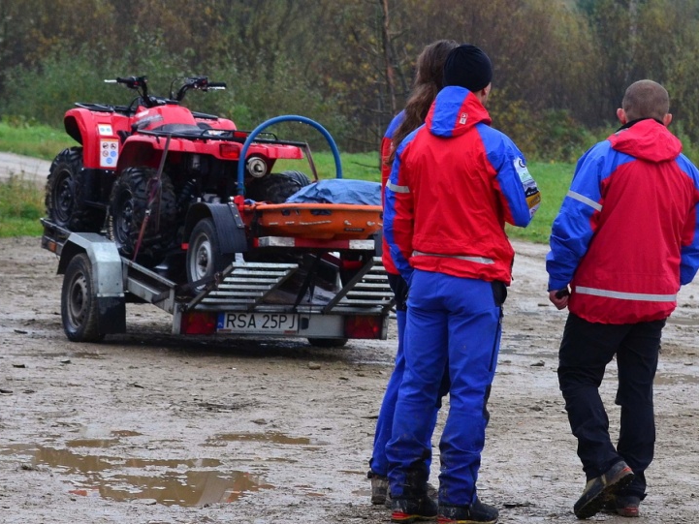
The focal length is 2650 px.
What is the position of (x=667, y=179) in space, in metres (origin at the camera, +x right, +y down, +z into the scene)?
(1.33, -0.35, 11.12)

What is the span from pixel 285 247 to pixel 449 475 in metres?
8.26

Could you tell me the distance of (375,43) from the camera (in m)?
77.3

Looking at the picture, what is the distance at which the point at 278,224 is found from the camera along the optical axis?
1852 cm

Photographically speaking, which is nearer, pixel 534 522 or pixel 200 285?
pixel 534 522

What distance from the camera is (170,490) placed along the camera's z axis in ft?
37.9

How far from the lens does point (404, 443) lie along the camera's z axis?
1078 cm

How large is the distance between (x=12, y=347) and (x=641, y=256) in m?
9.65

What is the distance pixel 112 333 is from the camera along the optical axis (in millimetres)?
20881

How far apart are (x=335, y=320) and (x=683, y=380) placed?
2.68m

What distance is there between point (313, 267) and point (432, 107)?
8.75 meters

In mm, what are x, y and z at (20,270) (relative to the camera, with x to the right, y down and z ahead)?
(-3862, 103, 31200)

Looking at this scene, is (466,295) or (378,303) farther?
(378,303)

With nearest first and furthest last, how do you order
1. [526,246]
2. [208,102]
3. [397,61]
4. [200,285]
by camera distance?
1. [200,285]
2. [526,246]
3. [397,61]
4. [208,102]

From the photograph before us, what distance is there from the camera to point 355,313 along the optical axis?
19984 mm

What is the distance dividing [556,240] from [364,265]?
28.2ft

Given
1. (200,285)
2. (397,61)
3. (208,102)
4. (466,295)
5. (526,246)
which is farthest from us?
(208,102)

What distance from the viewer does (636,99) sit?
11348 mm

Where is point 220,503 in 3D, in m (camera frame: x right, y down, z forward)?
(-0.54, 1.01, 11.15)

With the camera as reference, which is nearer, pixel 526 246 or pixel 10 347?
pixel 10 347

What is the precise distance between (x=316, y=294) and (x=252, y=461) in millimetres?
7226

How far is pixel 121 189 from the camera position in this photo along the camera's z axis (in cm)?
2126

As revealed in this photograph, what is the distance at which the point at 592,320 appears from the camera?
36.4 ft
